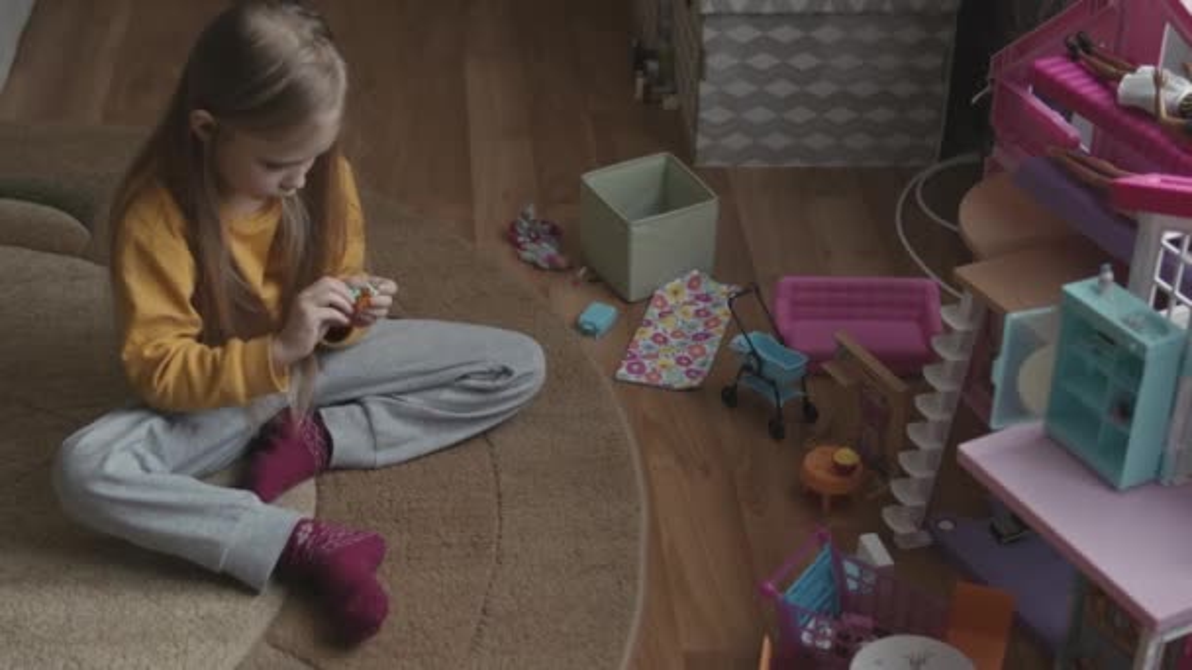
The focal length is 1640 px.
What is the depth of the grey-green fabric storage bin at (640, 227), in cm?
214.8
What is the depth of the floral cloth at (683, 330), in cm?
207.0
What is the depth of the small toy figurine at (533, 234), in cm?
224.6
